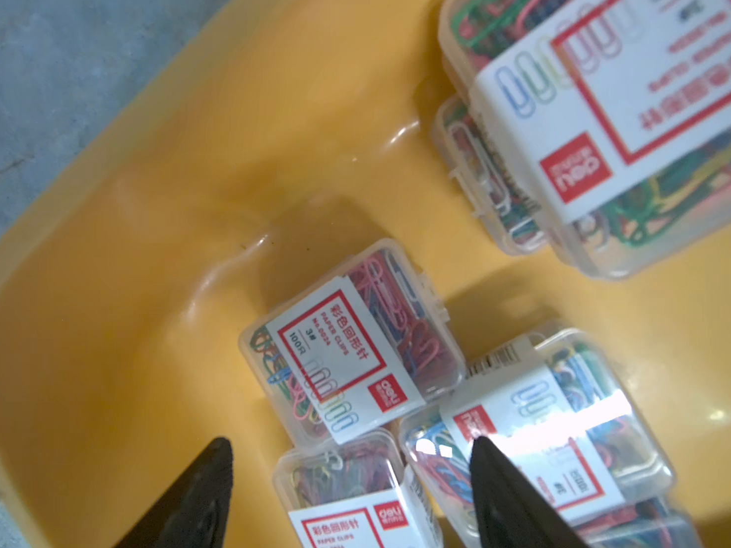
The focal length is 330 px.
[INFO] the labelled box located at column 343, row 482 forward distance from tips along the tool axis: 1.5 centimetres
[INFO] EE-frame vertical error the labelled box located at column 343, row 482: 3.9 centimetres down
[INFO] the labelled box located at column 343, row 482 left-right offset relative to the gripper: 0.2 centimetres to the left
